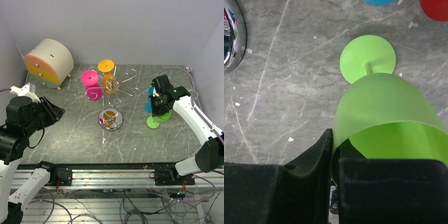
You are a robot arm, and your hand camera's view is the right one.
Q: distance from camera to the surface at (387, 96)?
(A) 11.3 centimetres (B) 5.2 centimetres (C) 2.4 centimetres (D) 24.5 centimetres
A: A
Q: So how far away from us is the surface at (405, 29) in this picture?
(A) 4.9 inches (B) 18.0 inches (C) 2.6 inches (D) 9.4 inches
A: D
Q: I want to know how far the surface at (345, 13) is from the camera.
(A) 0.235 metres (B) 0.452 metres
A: A
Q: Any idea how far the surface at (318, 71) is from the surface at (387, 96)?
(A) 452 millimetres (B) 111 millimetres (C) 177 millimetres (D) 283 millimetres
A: C
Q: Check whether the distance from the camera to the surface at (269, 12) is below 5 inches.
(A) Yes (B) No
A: B
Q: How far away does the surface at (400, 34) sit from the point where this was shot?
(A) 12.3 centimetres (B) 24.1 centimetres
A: B
